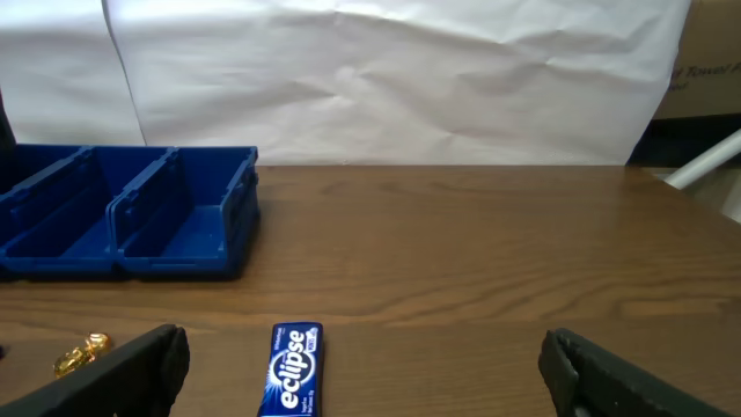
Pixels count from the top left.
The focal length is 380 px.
[request] Tell me the move, in the camera's own directions (left/right, up/down, forward/back), that brings the blue tray at (142, 209) to where the blue pack at (294, 368) is. I need it in inches. Count right and up and forward as positive. Return JSON.
[reply] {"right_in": 6.6, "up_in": -4.3, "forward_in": -4.2}
[request] Which horizontal side of the robot's hand does the gold candy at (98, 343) occupy in the photo? Return JSON.
[reply] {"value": "left"}
[request] Which vertical image direction gets the gripper out of the way of the gold candy? Return JSON.
[reply] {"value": "up"}
